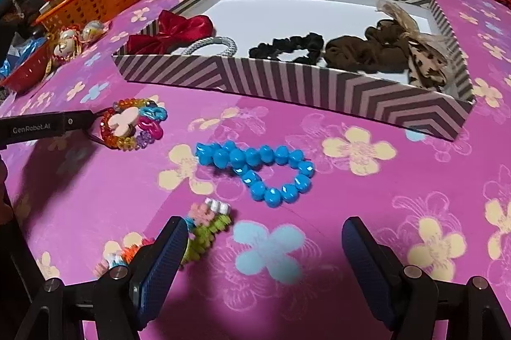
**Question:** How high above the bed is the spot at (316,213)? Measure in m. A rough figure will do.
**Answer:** Its height is 0.00 m.

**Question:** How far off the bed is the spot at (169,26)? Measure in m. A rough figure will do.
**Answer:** It's 0.03 m up.

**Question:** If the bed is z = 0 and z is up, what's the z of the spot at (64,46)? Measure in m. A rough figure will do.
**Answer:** Its height is 0.03 m.

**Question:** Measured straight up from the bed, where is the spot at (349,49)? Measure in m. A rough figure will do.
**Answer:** It's 0.02 m up.

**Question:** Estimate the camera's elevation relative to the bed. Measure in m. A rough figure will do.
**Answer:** The camera is at 0.13 m.

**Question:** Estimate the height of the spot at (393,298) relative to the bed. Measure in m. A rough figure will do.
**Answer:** Its height is 0.05 m.

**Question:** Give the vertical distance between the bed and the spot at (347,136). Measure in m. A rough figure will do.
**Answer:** Its height is 0.00 m.

